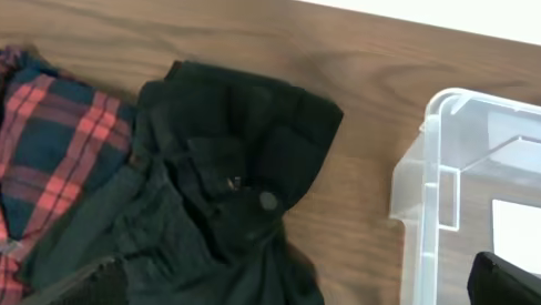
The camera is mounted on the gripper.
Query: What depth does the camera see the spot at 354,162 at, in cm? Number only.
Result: 40.5
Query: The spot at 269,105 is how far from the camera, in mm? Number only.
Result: 363
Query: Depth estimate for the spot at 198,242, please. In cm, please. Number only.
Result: 29.3
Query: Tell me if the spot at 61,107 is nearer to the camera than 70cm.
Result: Yes
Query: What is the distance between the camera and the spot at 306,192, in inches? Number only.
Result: 14.6
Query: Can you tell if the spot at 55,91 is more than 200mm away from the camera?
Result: Yes
